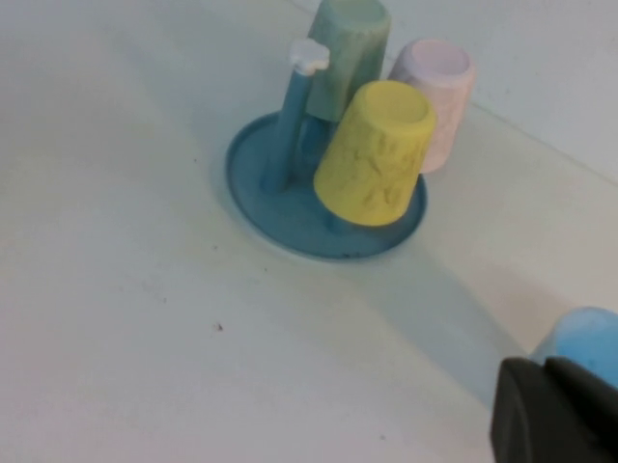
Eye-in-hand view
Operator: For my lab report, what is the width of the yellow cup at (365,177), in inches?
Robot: The yellow cup at (365,177): about 2.5 inches.
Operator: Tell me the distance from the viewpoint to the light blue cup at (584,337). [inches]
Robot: 15.7 inches, roughly.
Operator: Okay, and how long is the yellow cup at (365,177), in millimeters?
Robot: It's about 103 millimeters long.
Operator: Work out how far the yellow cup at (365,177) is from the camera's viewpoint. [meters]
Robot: It's 0.404 meters away.
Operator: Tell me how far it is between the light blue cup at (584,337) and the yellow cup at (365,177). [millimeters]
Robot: I'd say 183 millimeters.
